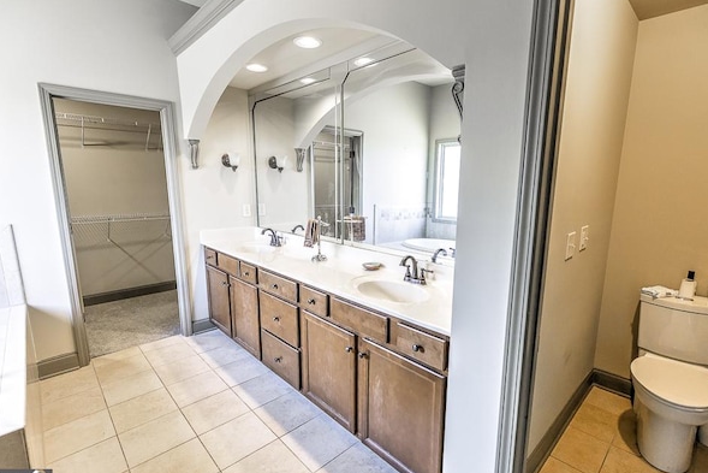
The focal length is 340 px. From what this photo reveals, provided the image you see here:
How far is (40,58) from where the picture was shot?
234 centimetres

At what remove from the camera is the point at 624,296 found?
2221mm

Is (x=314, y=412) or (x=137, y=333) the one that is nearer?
(x=314, y=412)

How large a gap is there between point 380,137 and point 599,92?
1.24 metres

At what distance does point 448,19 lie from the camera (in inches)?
44.0

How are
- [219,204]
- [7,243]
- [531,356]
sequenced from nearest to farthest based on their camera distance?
[531,356], [7,243], [219,204]

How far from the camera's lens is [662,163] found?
2.00 meters

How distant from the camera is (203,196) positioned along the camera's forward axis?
10.4ft

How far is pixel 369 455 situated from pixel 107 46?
10.7ft

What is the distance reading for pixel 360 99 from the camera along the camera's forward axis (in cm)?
238

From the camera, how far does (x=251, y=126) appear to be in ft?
11.1

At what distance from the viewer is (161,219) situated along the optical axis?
173 inches

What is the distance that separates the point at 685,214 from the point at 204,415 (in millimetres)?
3105

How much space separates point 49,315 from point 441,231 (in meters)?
2.87

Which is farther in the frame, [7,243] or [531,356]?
[7,243]

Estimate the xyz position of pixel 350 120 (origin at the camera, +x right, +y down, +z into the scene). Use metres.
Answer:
(-0.02, -0.83, 2.46)

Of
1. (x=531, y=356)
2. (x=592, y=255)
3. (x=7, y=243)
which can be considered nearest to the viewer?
(x=531, y=356)

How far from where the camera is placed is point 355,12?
4.53ft

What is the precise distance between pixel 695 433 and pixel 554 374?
30.8 inches

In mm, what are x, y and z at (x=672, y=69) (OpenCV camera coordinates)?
(1809, -948, 1915)

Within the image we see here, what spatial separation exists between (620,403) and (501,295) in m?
1.85

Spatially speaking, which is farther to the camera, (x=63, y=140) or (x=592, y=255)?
(x=63, y=140)

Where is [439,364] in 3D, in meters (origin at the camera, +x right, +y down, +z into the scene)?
(0.34, 0.50, 1.34)
